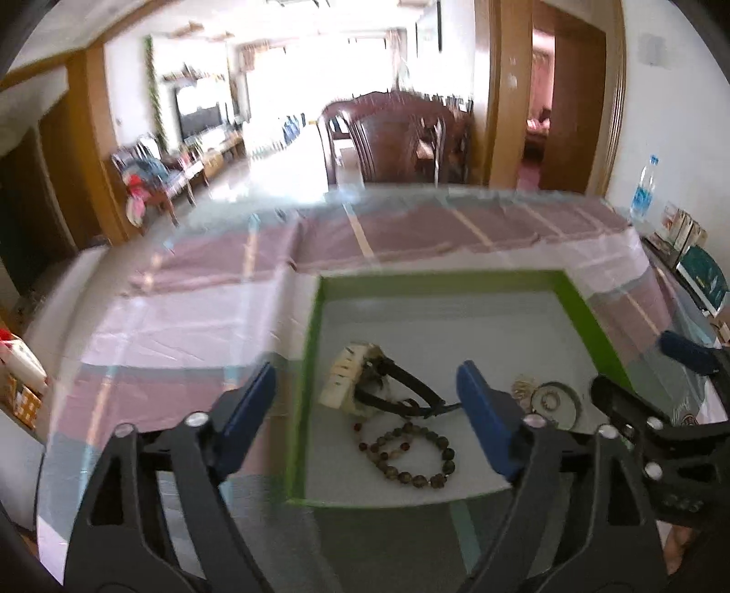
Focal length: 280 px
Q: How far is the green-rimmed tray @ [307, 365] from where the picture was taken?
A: approximately 202 millimeters
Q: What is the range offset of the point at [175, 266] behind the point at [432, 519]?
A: approximately 257 millimeters
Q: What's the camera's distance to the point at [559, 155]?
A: approximately 2275 millimeters
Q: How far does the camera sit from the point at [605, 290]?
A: approximately 333 millimeters
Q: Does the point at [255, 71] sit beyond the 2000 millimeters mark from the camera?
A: yes
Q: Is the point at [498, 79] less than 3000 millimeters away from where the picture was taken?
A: yes
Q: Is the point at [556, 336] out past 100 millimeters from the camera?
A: yes
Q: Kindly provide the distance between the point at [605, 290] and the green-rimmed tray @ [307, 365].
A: approximately 459 millimeters
